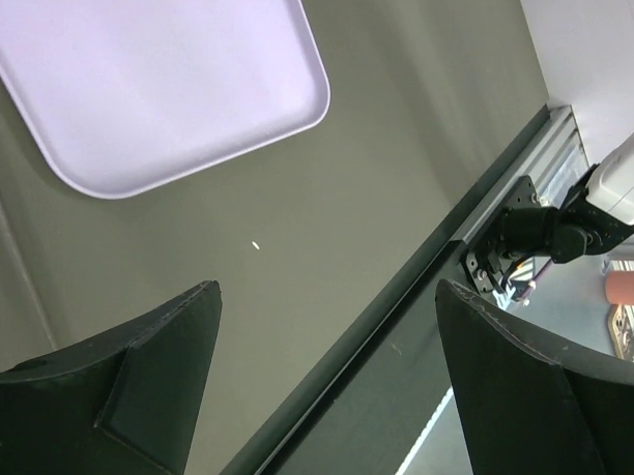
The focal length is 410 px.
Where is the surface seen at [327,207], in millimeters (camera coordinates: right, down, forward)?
(10, -27, 361)

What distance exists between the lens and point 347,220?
14.78 inches

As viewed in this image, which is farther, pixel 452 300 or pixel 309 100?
pixel 309 100

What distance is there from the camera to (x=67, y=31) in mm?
241

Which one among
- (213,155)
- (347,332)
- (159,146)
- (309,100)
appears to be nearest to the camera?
(159,146)

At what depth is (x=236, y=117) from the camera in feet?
1.01

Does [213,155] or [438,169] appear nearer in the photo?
[213,155]

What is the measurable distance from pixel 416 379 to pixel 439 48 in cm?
37.4

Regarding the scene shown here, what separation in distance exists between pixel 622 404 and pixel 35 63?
0.970ft

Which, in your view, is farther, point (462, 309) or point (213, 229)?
point (213, 229)

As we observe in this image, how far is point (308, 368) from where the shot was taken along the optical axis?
1.142 feet

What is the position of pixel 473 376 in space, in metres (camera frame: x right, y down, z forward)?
(0.043, 0.038, 0.109)

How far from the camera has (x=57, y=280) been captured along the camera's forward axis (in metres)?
0.24

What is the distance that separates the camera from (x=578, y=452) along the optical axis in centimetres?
6.3

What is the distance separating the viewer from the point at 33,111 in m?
0.23

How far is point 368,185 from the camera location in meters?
0.39

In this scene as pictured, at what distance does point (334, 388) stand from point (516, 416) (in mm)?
301

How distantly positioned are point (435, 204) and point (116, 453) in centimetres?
42.4

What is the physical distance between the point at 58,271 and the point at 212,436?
15.8cm

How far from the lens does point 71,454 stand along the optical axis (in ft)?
0.22

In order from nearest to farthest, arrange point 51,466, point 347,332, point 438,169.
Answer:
point 51,466
point 347,332
point 438,169

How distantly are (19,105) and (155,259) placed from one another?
0.375 feet

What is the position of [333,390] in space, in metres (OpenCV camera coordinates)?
(0.015, 0.139, 0.366)
